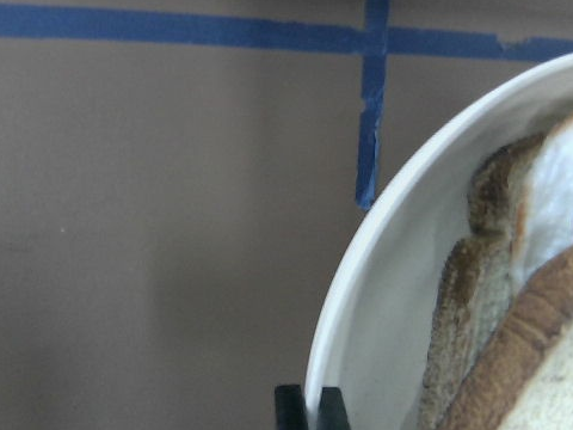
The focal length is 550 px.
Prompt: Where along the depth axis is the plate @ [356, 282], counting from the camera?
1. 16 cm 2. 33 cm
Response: 1

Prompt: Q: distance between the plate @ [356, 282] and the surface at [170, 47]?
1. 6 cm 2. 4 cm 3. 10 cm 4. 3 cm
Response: 3

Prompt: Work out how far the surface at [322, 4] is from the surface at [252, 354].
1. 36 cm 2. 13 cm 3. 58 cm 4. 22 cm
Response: 2

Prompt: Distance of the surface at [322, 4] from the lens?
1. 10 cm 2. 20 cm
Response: 2

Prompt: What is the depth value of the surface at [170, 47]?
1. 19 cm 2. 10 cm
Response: 1

